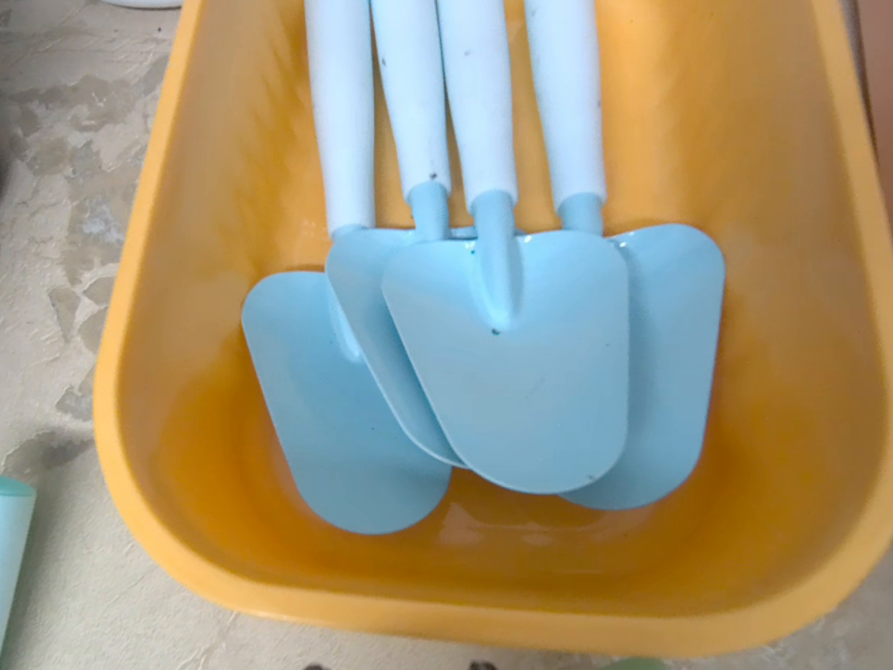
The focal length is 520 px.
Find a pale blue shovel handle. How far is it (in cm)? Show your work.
Position in the image: (561, 103)
Opposite edges: (536, 96), (600, 89)
Span in the image = sqrt((600 - 536)**2 + (96 - 89)**2) = 64 px
Real span ~ 2.2 cm
Distance from the camera = focal length * real span / span in the image = 520 * 2.2 / 64 = 17.9 cm
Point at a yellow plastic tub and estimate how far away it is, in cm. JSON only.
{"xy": [737, 132], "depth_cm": 15.3}
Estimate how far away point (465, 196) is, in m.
0.180
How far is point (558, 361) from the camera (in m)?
0.147
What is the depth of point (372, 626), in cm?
9.5
